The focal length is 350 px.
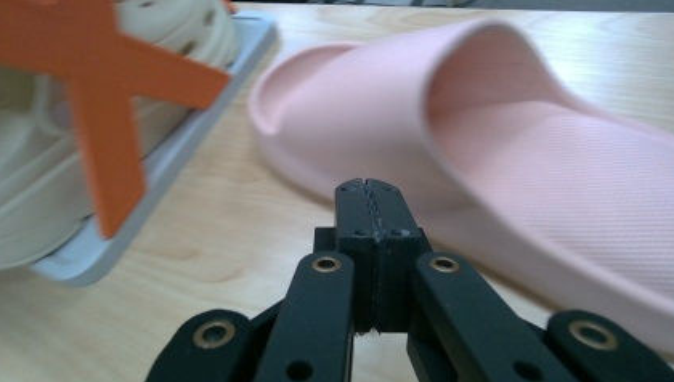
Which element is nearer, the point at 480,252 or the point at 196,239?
the point at 480,252

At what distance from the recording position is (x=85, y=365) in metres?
0.181

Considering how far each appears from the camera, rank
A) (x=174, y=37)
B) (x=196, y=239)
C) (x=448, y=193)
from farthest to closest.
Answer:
(x=174, y=37)
(x=196, y=239)
(x=448, y=193)

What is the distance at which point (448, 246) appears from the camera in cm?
17.2

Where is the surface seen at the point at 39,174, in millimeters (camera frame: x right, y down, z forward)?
(-164, -9, 190)

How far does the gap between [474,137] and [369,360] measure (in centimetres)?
13.2

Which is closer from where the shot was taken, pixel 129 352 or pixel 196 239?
pixel 129 352

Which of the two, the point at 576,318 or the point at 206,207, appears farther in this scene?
the point at 206,207

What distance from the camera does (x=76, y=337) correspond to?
190 mm

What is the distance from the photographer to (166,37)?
0.231 meters

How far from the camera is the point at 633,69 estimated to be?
0.680ft

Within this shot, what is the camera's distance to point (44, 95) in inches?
7.27

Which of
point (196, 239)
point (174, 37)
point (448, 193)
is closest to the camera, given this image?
point (448, 193)

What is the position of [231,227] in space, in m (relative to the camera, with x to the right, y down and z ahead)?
(-0.063, 0.022, 0.209)

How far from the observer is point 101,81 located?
18.2 cm

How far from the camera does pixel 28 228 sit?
19.3 cm

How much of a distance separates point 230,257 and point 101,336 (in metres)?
0.079

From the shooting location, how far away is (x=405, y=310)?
0.264 ft

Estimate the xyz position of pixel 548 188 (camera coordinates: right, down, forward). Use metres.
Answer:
(0.108, -0.001, 0.178)

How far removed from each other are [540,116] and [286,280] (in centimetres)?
16.9

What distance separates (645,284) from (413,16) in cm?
23.7

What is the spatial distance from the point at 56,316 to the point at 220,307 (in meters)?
0.103

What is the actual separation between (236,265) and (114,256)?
8.1 cm
